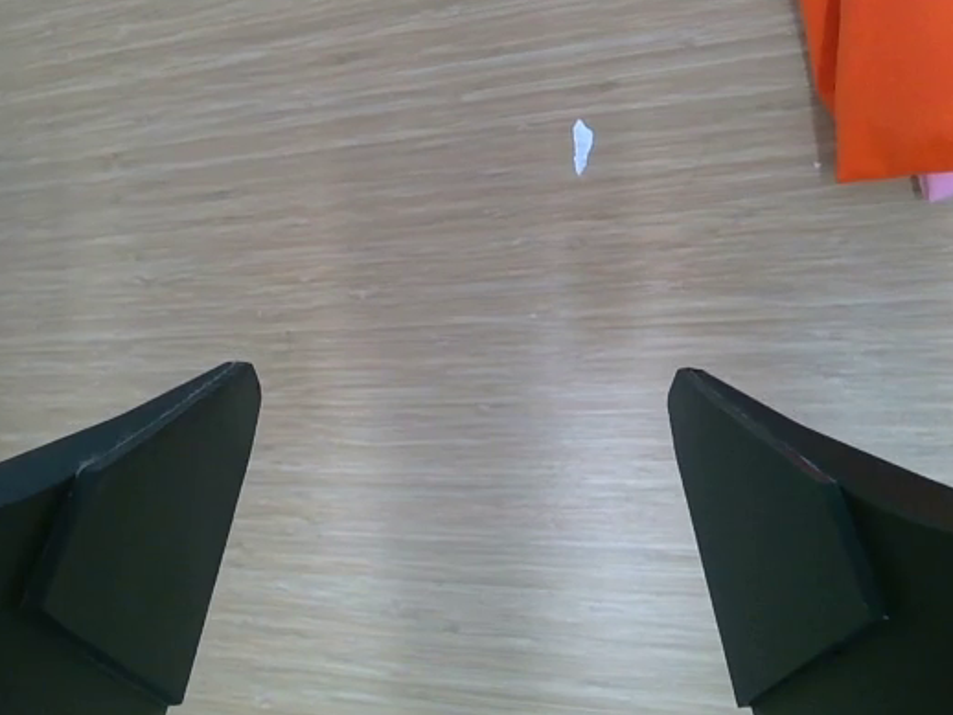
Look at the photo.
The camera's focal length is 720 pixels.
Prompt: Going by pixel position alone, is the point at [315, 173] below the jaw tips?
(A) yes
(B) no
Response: (B)

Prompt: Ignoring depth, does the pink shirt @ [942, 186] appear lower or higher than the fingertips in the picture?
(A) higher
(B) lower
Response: (A)

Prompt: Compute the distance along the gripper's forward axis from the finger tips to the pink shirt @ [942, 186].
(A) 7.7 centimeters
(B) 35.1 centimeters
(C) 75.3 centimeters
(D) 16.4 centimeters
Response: (D)

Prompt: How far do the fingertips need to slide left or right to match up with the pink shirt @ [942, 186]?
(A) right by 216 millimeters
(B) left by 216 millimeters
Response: (A)

